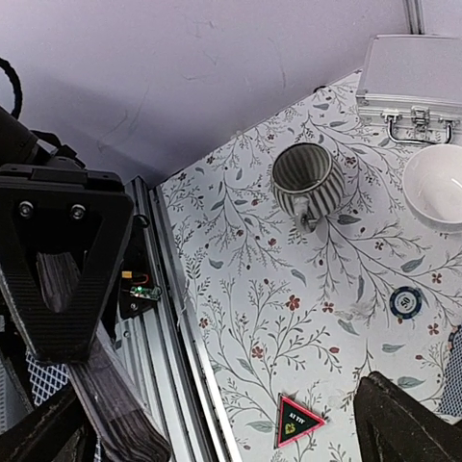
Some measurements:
Input: If the lone chip at (406, 302) got shoved toward the triangular marker at (297, 421), would it move to the right from the camera's view?
Output: no
Input: To make the lone chip at (406, 302)'s bounding box enclose the triangular marker at (297, 421) as well, do you extend it on the right or left side?
Output: left
